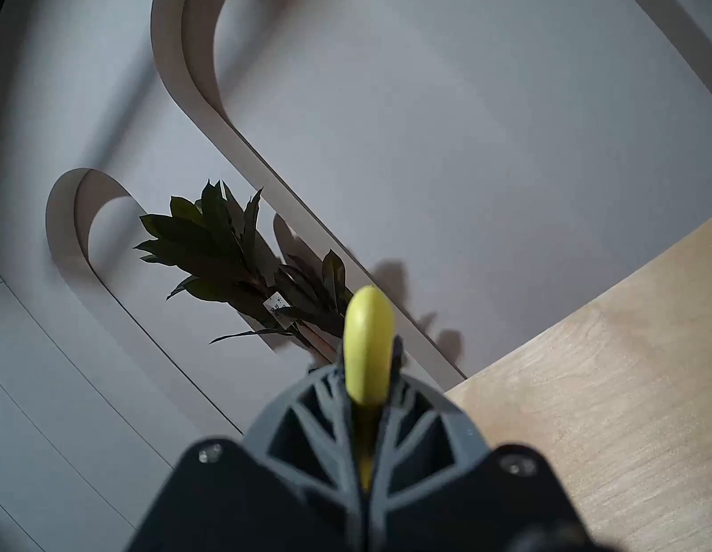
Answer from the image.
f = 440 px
The estimated depth of the spot at (545, 23) from the camera is 113 centimeters.
The camera sees the spot at (447, 512) at a depth of 7 centimeters.
The spot at (589, 69) appears at a camera distance of 114 centimeters.
The distance from the camera to the spot at (31, 211) is 209 centimeters.
